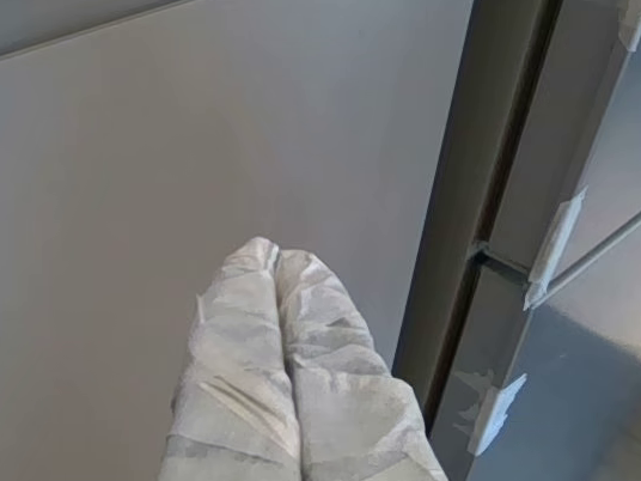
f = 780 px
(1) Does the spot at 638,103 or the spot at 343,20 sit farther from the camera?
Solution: the spot at 638,103
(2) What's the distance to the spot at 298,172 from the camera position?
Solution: around 0.449 m
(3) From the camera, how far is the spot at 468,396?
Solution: around 0.713 m
